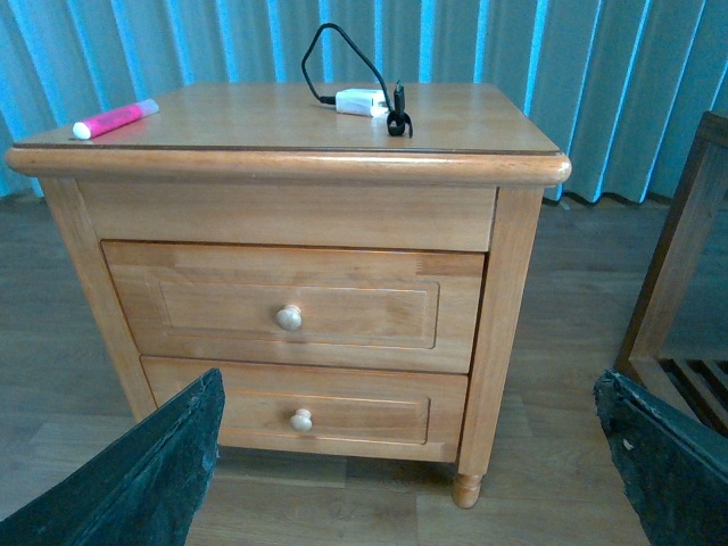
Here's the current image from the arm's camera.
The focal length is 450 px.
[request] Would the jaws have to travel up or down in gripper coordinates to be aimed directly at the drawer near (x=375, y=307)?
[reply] down
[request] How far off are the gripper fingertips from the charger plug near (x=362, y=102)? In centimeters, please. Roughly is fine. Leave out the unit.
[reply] 43
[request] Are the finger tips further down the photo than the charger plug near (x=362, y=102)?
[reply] yes
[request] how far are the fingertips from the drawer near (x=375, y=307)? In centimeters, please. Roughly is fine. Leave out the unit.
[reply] 35
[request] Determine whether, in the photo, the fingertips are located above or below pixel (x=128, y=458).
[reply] above
